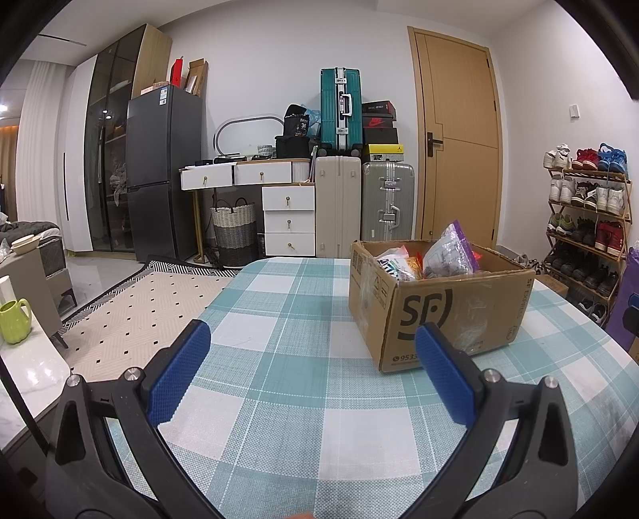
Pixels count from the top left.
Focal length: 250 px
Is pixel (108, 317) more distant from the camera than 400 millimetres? yep
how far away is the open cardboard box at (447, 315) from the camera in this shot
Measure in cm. 20.1 centimetres
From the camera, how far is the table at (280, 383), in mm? 219 millimetres
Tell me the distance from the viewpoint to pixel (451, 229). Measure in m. 0.237 metres
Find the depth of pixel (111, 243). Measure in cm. 191.1 centimetres
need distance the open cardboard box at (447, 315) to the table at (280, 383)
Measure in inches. 6.9 inches
